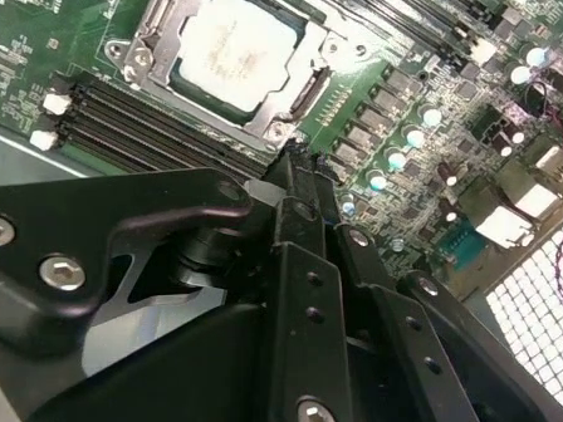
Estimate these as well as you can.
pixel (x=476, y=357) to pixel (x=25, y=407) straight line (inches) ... 3.2
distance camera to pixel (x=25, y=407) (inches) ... 2.4
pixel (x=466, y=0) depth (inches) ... 8.2
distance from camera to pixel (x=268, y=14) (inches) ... 8.1
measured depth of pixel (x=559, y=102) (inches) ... 9.2
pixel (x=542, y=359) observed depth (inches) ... 8.3
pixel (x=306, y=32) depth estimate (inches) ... 8.3
